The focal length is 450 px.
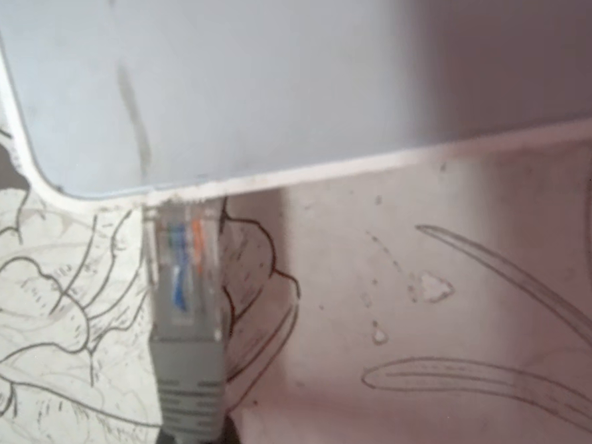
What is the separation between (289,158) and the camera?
0.288 ft

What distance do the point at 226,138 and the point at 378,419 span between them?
67 millimetres

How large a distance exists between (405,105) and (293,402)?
65mm

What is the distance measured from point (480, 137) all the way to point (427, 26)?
0.021 m

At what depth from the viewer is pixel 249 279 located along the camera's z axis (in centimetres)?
9.6

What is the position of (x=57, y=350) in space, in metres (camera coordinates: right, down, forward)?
(-0.058, 0.029, 0.101)

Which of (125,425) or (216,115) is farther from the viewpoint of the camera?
(125,425)

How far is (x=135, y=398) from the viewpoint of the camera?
0.348 feet

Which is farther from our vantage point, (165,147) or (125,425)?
(125,425)

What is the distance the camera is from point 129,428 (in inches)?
4.28

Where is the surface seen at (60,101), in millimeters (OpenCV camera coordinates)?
(-47, -23, 81)

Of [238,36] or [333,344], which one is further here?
[333,344]

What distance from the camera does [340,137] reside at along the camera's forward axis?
0.087 metres

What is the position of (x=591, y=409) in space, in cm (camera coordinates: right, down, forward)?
(5.6, 3.4, 10.8)

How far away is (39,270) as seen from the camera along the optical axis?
0.094 metres

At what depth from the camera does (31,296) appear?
0.096 meters

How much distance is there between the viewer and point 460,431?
11.0 centimetres

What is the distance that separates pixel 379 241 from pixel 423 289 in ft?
0.042

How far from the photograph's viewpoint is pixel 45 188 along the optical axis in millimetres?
87

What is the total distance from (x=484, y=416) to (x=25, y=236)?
10.5cm

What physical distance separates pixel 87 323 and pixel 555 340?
0.097m
